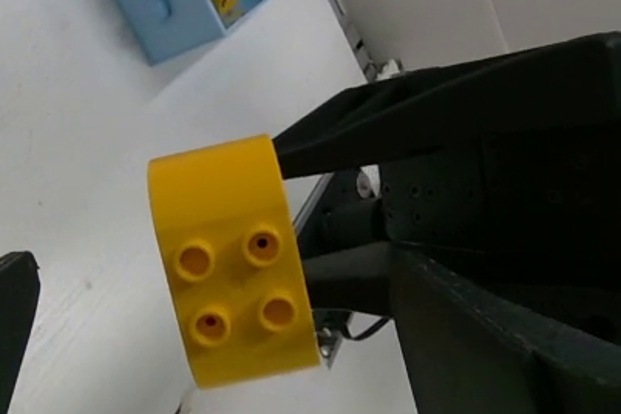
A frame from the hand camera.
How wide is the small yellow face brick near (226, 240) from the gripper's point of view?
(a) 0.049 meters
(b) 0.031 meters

b

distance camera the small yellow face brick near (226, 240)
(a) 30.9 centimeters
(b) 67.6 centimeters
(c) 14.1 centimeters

c

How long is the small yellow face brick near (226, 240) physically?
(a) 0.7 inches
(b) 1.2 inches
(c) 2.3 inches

c

